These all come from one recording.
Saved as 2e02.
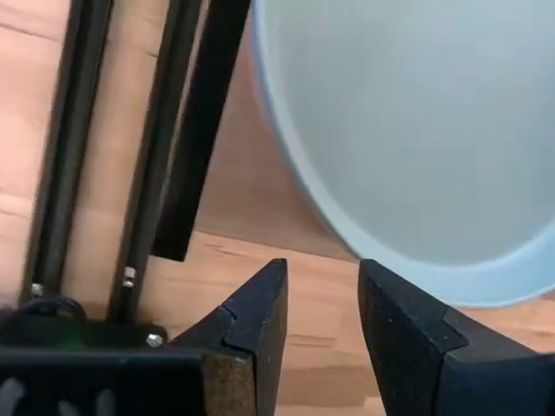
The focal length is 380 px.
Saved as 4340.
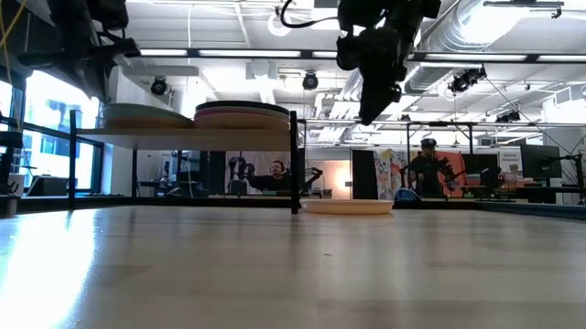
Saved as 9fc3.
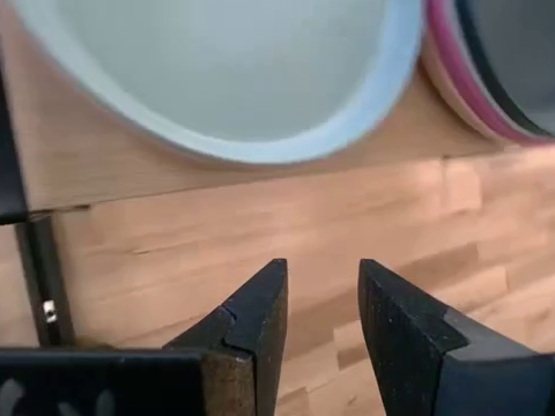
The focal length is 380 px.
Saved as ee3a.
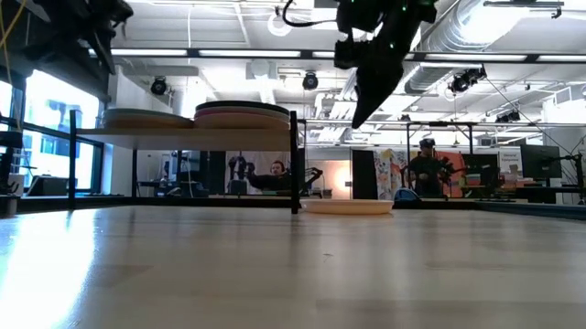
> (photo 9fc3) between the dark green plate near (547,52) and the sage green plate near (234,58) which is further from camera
dark green plate
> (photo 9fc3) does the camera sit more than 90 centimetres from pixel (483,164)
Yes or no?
no
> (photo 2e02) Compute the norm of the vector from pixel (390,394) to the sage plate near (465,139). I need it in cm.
12.7
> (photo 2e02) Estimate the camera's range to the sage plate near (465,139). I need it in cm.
16.5
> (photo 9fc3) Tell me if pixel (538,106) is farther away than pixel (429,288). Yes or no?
no
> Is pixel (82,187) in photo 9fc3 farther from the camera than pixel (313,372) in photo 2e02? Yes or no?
no
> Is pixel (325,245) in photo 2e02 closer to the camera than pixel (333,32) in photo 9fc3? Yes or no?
yes
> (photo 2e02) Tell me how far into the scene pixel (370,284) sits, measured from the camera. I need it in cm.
8.9
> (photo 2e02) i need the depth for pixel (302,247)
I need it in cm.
15.9
